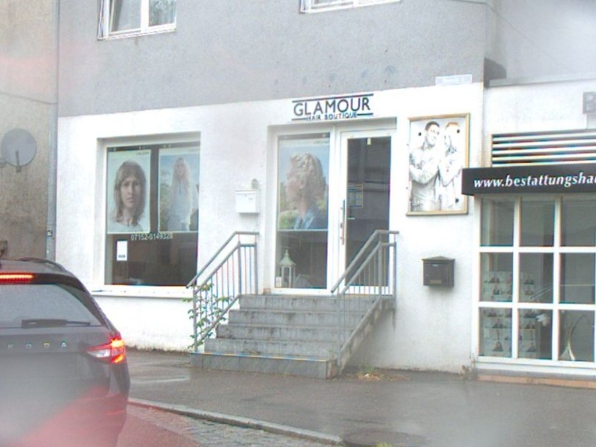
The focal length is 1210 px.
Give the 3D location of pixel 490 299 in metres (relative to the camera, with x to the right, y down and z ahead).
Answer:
(2.45, 0.93, 15.48)

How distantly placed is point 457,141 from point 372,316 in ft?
8.13

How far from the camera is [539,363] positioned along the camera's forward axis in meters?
15.0

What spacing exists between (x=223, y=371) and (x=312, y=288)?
145 inches

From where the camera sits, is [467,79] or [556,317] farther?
[467,79]

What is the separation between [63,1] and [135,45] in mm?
1753

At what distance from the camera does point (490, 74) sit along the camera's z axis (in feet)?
52.7

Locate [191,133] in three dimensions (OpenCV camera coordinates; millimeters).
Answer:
(-1656, -1326, 18749)

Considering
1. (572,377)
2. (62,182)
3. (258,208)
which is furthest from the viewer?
(62,182)

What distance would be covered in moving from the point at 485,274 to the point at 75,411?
8.41 meters

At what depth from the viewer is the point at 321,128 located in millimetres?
17473

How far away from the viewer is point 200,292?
59.9 ft

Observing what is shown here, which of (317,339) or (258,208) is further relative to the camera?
(258,208)

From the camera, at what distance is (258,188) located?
58.3 feet

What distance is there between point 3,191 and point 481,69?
1030 centimetres

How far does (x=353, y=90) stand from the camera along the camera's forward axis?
1701 cm

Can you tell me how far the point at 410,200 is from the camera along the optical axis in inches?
648

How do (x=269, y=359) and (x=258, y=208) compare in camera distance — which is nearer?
(x=269, y=359)

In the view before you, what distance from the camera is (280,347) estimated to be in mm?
15755

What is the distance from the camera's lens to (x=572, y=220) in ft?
51.3

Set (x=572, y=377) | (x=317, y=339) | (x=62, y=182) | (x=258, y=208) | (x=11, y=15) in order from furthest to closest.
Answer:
(x=11, y=15) → (x=62, y=182) → (x=258, y=208) → (x=317, y=339) → (x=572, y=377)

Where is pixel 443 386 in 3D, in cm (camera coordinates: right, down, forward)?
(193, 206, 1603)

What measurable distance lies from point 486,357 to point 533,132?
2850 mm
